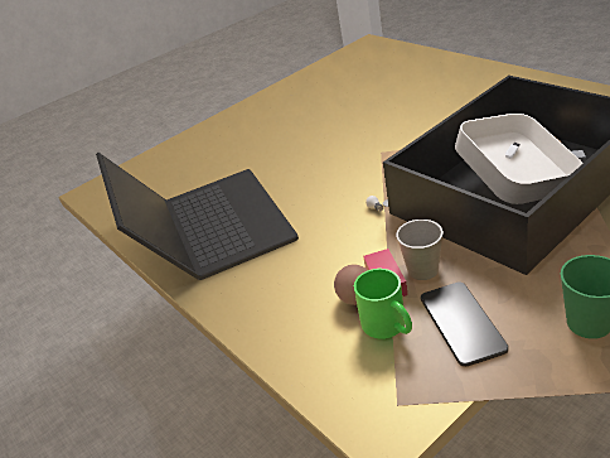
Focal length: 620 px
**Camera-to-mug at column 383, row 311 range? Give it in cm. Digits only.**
93.6

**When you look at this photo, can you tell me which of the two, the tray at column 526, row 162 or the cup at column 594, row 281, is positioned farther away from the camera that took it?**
tray

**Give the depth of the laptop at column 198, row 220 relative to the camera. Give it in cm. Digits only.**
131.0

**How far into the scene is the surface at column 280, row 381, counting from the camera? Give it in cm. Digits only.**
94.5

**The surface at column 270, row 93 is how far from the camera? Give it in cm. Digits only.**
177.2

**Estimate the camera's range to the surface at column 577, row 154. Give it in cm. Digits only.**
122.3

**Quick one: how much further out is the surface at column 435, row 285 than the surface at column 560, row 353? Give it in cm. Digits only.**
15.4

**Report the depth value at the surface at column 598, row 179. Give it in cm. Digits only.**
107.9

